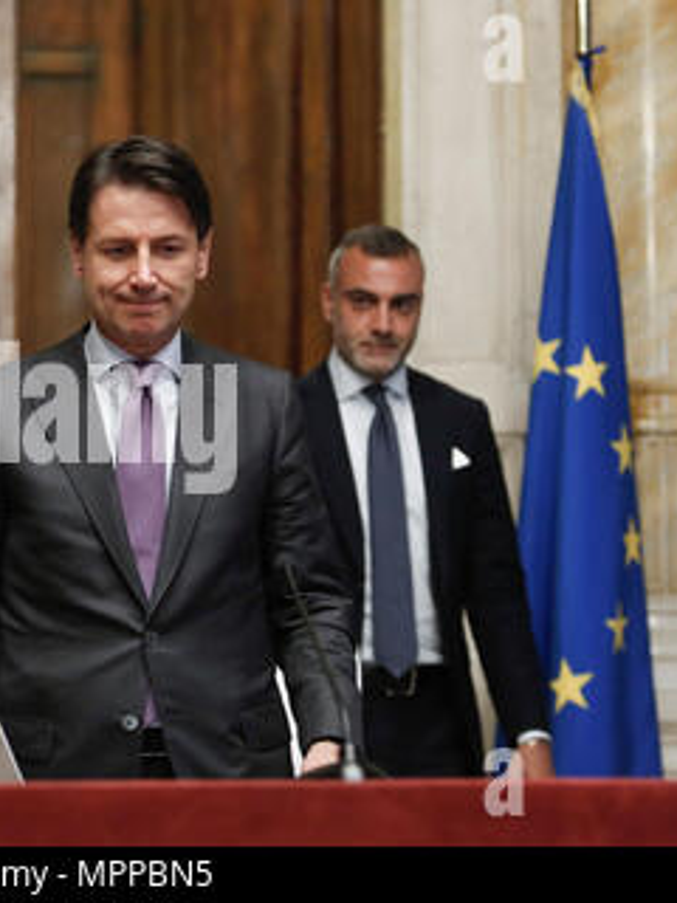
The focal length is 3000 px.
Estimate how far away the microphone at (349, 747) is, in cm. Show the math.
Opposite edges: (287, 565), (380, 778)
True size across the line of sight ~ 21.9 cm
Size in pixels = sqrt((380 - 287)**2 + (778 - 565)**2) = 232 px
Depth = focal length * true size / size in pixels = 3000 * 21.9 / 232 = 283.2 cm
